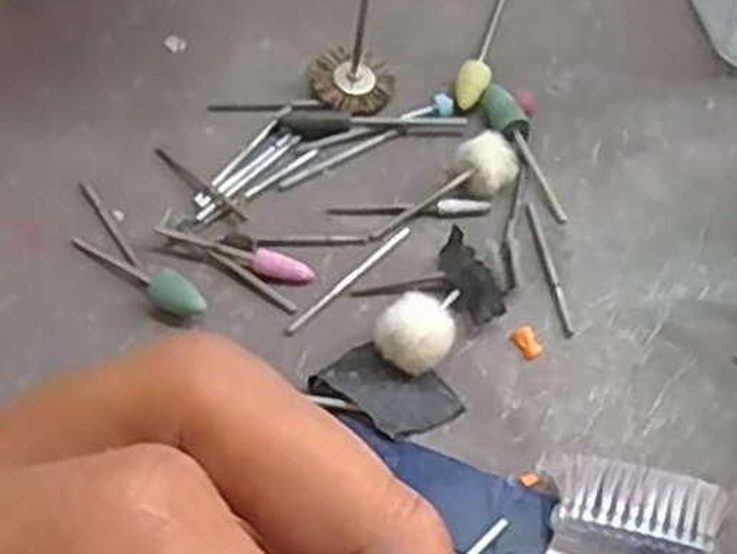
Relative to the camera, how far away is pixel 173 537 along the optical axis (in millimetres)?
96

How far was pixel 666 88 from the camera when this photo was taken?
305 millimetres

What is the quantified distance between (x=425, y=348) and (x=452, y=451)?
25 millimetres

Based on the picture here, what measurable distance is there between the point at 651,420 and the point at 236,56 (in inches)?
6.57

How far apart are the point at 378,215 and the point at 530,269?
4.5cm

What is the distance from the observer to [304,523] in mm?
110

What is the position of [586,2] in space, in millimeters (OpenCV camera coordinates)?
(69, -87, 322)

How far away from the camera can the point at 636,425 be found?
23.8cm

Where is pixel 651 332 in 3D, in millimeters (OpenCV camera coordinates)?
(72, 14, 254)

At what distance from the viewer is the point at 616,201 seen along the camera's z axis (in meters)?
0.281

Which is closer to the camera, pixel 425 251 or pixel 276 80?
pixel 425 251

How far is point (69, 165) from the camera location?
0.297 meters

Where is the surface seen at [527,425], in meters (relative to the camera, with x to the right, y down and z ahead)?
(0.038, 0.036, 0.240)

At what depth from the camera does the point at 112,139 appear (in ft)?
0.991

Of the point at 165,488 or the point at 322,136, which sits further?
the point at 322,136

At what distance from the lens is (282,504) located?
0.111 m

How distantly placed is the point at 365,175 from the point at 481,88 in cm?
4.4

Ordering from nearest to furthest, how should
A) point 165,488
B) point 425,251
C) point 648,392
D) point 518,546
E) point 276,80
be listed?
point 165,488 → point 518,546 → point 648,392 → point 425,251 → point 276,80

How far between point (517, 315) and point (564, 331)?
1.3 centimetres

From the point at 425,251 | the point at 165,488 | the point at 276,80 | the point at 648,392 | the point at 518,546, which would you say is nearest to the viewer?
the point at 165,488

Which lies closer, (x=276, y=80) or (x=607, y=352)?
(x=607, y=352)

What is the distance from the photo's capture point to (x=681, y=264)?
265 millimetres

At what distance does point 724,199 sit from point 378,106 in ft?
0.339
